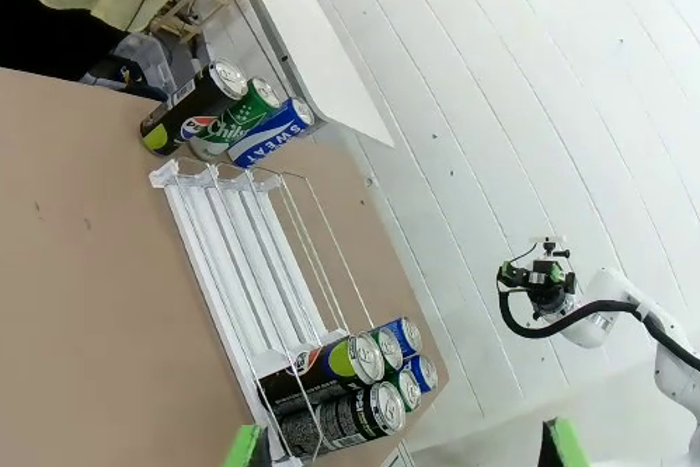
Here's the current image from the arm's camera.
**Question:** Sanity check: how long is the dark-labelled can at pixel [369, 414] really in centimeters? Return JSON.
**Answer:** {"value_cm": 13.1}

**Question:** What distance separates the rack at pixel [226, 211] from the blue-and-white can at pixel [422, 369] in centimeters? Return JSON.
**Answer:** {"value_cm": 32.8}

